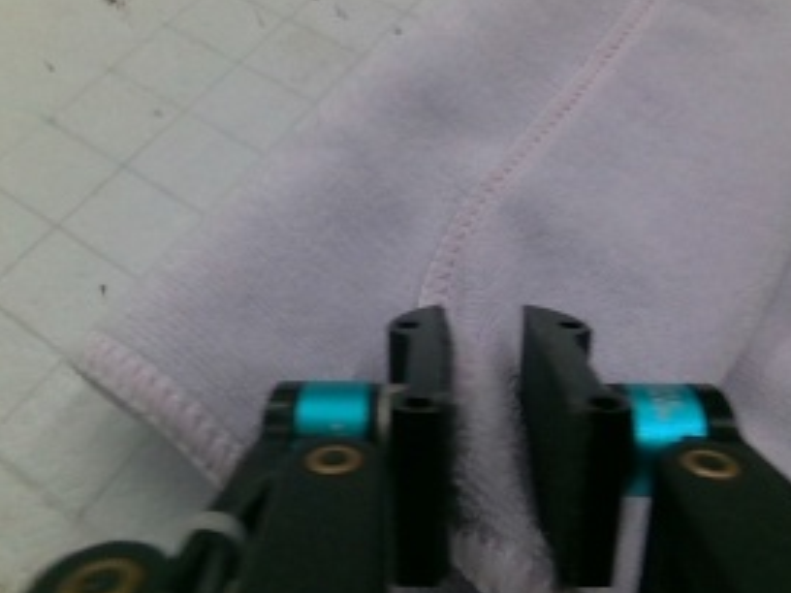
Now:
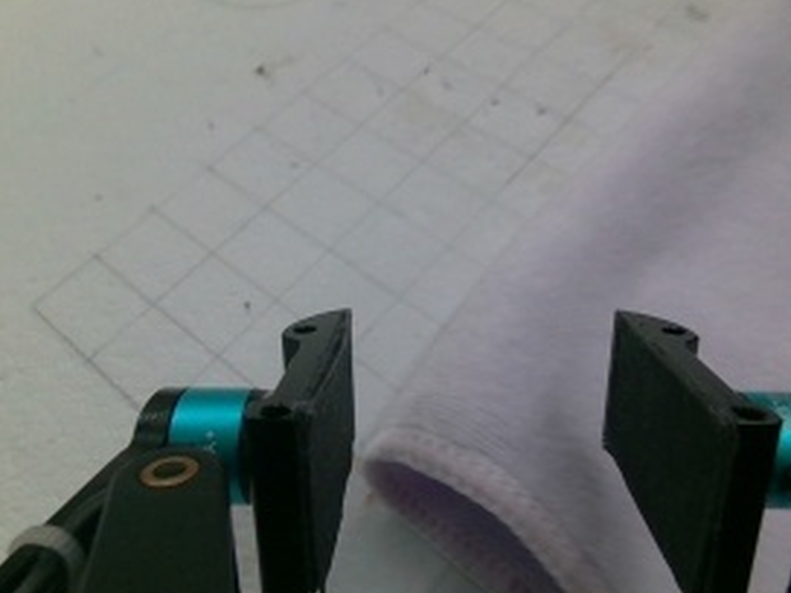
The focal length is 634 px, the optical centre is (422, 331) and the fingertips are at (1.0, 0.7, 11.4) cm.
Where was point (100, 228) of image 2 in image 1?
out of view
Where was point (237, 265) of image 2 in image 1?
[88, 240]
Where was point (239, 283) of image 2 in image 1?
[92, 262]
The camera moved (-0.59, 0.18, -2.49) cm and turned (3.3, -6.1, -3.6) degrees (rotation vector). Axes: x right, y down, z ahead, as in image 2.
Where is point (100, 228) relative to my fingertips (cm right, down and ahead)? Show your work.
In image 1: out of view, so can't triangulate
Estimated depth ≈ 16.9 cm
Right of the camera = (x − centre x) × depth / focal length = (100 − 422) × 16.9 / 634 = -8.6 cm
Down from the camera = (y − centre y) × depth / focal length = (228 − 331) × 16.9 / 634 = -2.7 cm
From the fingertips = (right, down, depth) − fingertips = (-8.6, -2.7, 16.9) − (1.0, 0.7, 11.4) = (-9.6, -3.4, 5.5) cm
Would closing now pinch that exact spot? no
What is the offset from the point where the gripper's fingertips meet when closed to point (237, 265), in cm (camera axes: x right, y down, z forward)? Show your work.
In image 1: (88, 240)
Lens distortion: small
Without the rotation = (88, 240) rotated by (-3.3, 6.1, 3.6) degrees = (177, 263)
Disparity in x = 177 − 237 = -60 px
Pixels from centre = 177 − 422 = -245 px
Depth = (focal length × move right − pixels from centre × move ahead) / disparity = (634 × (-0.59) − (-245) × (-2.49)) / (-60) = (-374.06 − 610.05) / (-60) = -984.11 / (-60) = 16.4 cm
Right of the camera = (x − centre x) × depth / focal length = (237 − 422) × 16.4 / 634 = -4.8 cm
Down from the camera = (y − centre y) × depth / focal length = (265 − 331) × 16.4 / 634 = -1.7 cm
From the fingertips = (right, down, depth) − fingertips = (-4.8, -1.7, 16.4) − (1.0, 0.7, 11.4) = (-5.8, -2.4, 5.0) cm
Would closing now pinch that exact spot? no
